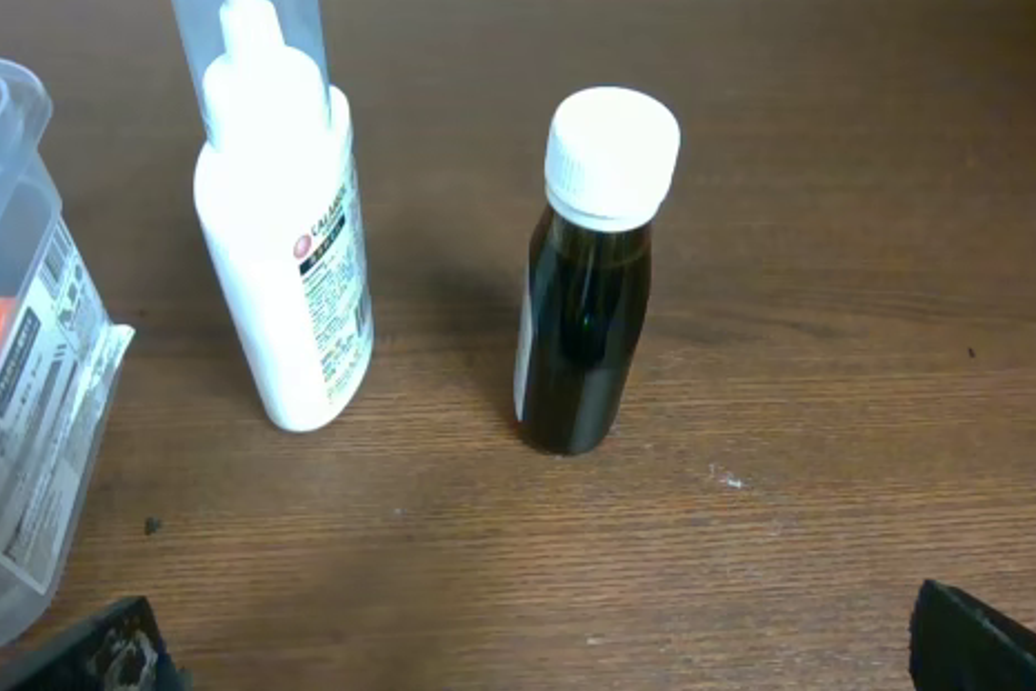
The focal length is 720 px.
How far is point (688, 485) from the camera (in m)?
0.236
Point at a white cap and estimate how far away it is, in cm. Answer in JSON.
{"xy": [612, 158], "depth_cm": 16.1}
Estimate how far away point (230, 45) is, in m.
0.155
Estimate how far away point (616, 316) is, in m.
0.191
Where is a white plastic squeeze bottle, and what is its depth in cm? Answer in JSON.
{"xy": [283, 265], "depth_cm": 17.9}
